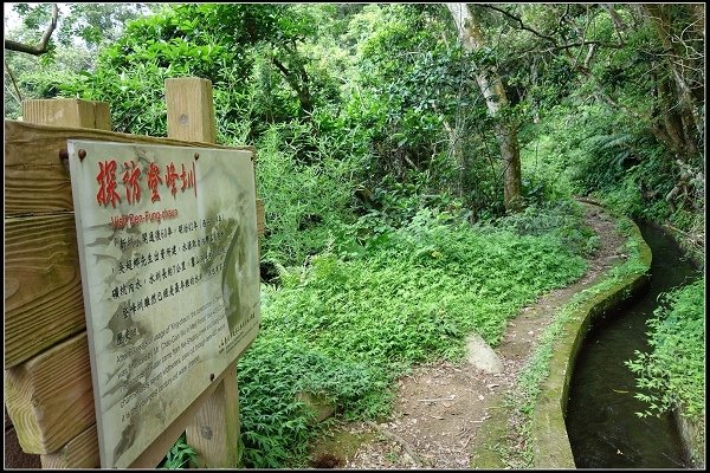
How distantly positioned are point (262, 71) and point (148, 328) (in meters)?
6.21

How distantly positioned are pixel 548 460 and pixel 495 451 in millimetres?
351

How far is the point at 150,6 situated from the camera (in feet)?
27.8

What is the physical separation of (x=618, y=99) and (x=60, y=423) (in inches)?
466

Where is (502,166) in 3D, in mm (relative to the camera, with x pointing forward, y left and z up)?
(10781, -3344, 1598)

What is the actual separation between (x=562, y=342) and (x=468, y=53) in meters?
5.32

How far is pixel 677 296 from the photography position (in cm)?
608

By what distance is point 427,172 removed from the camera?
9539mm

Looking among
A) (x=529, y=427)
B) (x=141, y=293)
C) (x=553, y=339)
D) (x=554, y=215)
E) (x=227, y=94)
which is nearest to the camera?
(x=141, y=293)

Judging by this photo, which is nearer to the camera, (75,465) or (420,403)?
(75,465)

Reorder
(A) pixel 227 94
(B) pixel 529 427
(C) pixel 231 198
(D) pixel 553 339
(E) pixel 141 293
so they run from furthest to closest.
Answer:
(A) pixel 227 94, (D) pixel 553 339, (B) pixel 529 427, (C) pixel 231 198, (E) pixel 141 293

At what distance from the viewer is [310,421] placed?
10.8 ft

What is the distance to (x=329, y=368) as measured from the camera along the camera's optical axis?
12.6 feet

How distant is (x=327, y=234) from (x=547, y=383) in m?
3.73

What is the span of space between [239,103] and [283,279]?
111 inches

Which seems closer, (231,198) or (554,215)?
(231,198)

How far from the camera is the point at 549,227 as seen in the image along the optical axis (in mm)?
9930

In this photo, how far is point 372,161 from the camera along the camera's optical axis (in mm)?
8898

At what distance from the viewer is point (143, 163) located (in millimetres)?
1561

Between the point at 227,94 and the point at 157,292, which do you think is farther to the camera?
the point at 227,94

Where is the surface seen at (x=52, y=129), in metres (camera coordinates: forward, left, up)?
(1.23, 0.78, 0.28)

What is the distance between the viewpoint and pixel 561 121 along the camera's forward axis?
688 inches

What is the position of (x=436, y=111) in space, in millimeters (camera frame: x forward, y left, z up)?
(8781, -1499, 2308)
